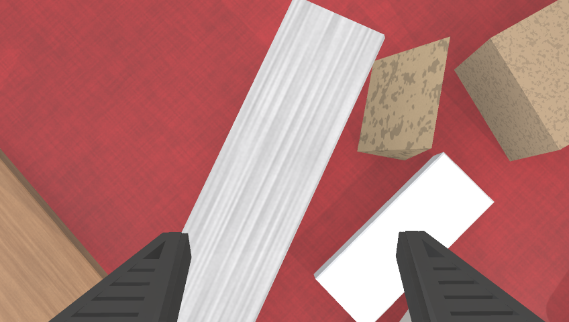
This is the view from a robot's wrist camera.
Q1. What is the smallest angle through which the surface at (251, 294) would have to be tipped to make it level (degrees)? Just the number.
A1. 0

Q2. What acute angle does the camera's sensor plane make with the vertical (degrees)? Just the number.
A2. 84

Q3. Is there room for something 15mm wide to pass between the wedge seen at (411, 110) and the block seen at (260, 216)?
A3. no

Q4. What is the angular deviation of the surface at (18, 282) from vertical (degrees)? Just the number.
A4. 90

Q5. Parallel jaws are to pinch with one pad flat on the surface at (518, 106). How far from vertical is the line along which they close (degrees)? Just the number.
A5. 90

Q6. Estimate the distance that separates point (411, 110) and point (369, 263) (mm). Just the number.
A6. 64

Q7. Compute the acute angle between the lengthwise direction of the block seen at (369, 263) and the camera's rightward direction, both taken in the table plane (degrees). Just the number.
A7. 44

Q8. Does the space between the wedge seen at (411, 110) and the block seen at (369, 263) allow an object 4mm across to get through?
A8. yes

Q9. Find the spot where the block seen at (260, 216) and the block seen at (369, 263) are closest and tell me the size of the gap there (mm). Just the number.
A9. 17

